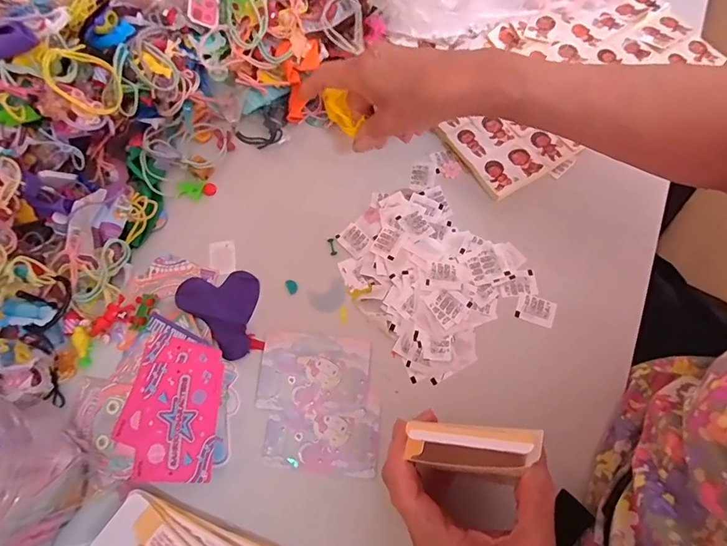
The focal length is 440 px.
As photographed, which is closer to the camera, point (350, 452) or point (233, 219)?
point (350, 452)

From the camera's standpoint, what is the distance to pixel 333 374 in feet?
1.164

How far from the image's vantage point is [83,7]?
1.231 ft

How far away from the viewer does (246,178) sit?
0.420 m

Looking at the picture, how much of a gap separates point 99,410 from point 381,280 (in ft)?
0.817

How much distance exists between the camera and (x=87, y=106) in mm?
368

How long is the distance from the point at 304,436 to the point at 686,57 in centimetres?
53.2

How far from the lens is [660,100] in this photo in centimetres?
28.7

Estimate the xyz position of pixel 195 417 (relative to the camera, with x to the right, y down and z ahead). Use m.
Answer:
(-0.128, 0.110, 0.332)

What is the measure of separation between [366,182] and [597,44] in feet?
0.936

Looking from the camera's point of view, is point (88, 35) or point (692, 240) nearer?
point (88, 35)

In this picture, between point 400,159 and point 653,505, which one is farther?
point 400,159

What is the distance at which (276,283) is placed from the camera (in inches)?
15.11

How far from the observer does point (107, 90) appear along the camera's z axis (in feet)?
1.232

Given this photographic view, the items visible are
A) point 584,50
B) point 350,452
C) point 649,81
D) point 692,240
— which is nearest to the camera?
point 649,81

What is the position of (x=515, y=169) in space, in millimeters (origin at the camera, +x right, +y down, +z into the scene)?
(141, -97, 406)

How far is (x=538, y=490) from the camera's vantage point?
24.9 centimetres

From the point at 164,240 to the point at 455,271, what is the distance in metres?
0.263

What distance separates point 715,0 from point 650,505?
2.325 feet

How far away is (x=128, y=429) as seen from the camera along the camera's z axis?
1.102 feet

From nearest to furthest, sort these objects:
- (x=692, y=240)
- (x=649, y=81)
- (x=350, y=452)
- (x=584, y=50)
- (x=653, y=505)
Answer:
(x=653, y=505) → (x=649, y=81) → (x=350, y=452) → (x=584, y=50) → (x=692, y=240)

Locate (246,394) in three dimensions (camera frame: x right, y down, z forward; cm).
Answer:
(-9.4, 9.7, 35.0)

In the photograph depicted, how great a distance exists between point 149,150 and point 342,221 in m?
0.194
